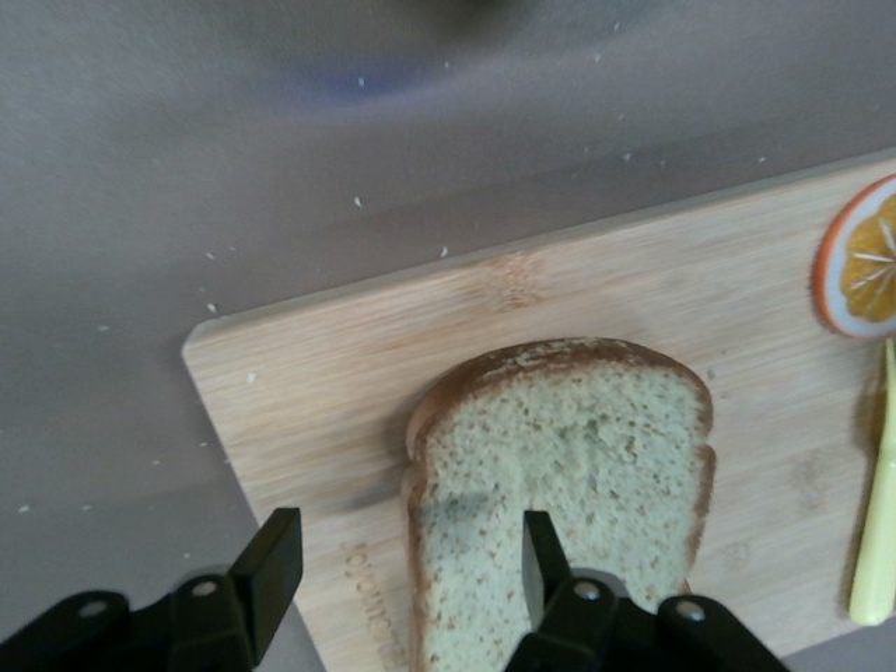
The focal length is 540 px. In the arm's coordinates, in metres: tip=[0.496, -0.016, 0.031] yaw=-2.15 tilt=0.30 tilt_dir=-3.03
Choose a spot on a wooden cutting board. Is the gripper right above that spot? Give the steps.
Wooden cutting board: at (312, 381)
Where the gripper would land: (412, 521)
Gap right in the picture ~ -0.027 m
Gap up in the picture ~ 0.043 m
Picture right, in the arm's axes = (cos(yaw), sin(yaw)) = (cos(-2.15), sin(-2.15)) = (-0.547, -0.837)
Picture up, in the arm's axes = (-sin(yaw), cos(yaw)) = (0.837, -0.547)
Move = gap right * picture right + gap up * picture up = -0.027 * (-0.547, -0.837) + 0.043 * (0.837, -0.547) = (0.051, -0.001) m
Goal = tip + move = (0.496, -0.016) + (0.051, -0.001) = (0.547, -0.017) m
Length of the move = sqrt(0.051**2 + (-0.001)**2) = 0.051 m
Lined up (within 0.02 m)? 0.051 >= 0.02, so no
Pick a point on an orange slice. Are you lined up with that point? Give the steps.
Orange slice: at (857, 255)
Where the gripper would land: (412, 521)
Gap right in the picture ~ 0.157 m
Gap up in the picture ~ 0.075 m
Picture right, in the arm's axes = (cos(yaw), sin(yaw)) = (cos(-2.15), sin(-2.15)) = (-0.547, -0.837)
Picture up, in the arm's axes = (-sin(yaw), cos(yaw)) = (0.837, -0.547)
Move = gap right * picture right + gap up * picture up = 0.157 * (-0.547, -0.837) + 0.075 * (0.837, -0.547) = (-0.023, -0.172) m
Goal = tip + move = (0.496, -0.016) + (-0.023, -0.172) = (0.473, -0.188) m
Length of the move = sqrt((-0.023)**2 + (-0.172)**2) = 0.174 m
Lined up (within 0.02 m)? 0.174 >= 0.02, so no
